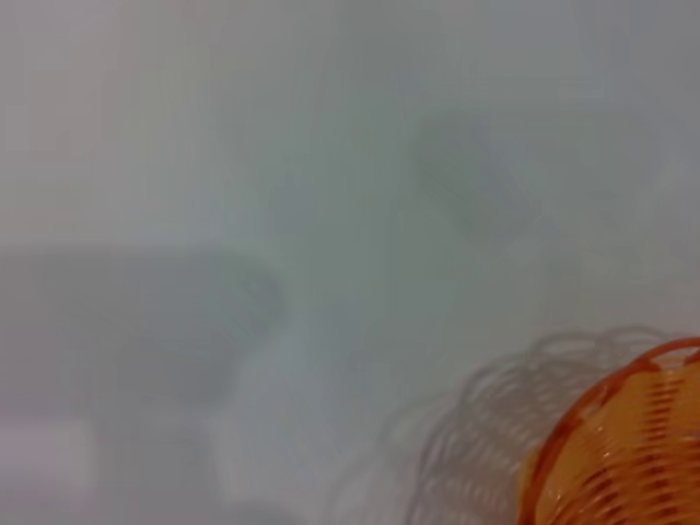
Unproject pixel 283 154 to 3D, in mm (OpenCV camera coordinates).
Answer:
(-21, -40, 238)

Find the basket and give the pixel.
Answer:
(623, 448)

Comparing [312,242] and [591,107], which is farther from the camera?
[591,107]

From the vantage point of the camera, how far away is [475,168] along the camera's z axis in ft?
0.848

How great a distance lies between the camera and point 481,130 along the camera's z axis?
26.5 cm

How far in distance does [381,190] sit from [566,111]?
0.094m

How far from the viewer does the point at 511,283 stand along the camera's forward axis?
247mm

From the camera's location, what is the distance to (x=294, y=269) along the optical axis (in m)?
0.226

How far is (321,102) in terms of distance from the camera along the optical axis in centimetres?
24.9

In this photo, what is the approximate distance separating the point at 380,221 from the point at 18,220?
118 millimetres

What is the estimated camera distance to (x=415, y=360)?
0.747 feet

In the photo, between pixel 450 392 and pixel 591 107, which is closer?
pixel 450 392

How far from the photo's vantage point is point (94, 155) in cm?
21.8

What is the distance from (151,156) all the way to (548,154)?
15.4 cm

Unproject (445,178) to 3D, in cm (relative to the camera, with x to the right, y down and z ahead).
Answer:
(3.9, -3.3, 25.4)

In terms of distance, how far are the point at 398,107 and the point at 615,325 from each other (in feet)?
0.385

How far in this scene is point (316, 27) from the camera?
0.259 metres
